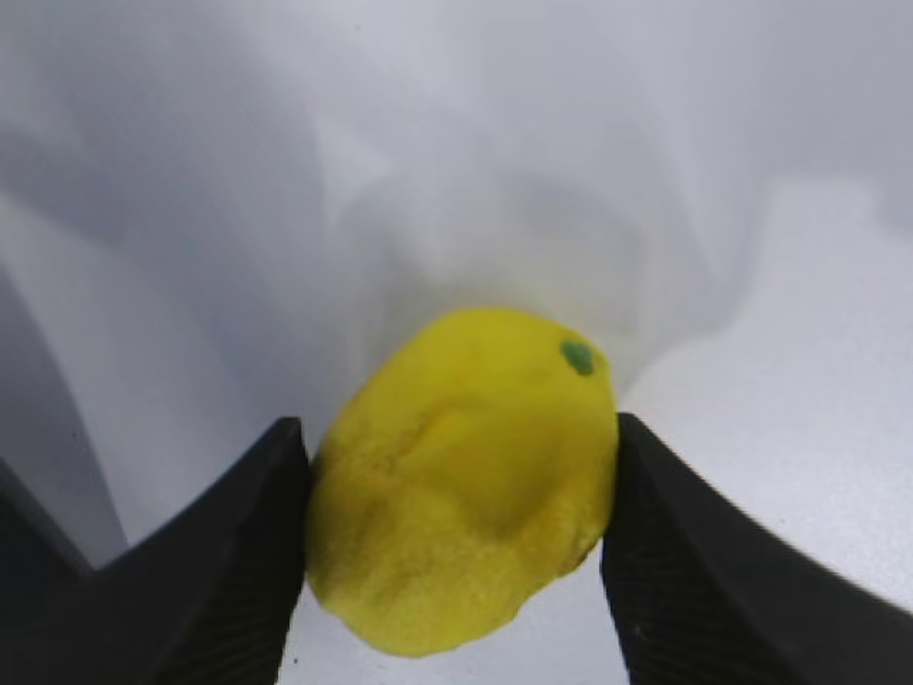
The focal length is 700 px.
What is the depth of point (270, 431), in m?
0.11
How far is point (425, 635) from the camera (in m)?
0.10
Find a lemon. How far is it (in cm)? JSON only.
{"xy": [464, 488], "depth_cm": 10.1}
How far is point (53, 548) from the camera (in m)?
0.20
